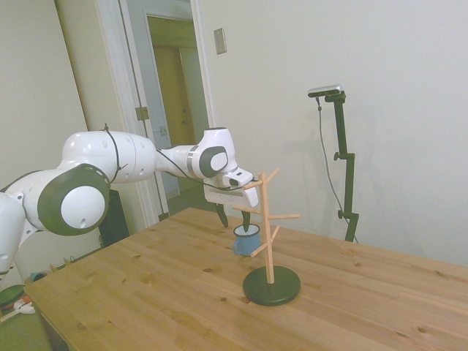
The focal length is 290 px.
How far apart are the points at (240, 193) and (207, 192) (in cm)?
14.1
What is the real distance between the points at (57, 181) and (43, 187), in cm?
2.5
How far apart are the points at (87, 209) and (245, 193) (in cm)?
48.5
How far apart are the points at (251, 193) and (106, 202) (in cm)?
45.9
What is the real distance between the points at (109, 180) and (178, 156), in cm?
27.3
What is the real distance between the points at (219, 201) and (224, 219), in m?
0.072
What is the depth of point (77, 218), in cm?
44.4
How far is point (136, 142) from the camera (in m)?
0.588
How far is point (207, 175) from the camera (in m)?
0.785
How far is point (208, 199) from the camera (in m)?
0.985
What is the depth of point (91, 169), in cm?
50.1
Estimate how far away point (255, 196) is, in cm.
87.8
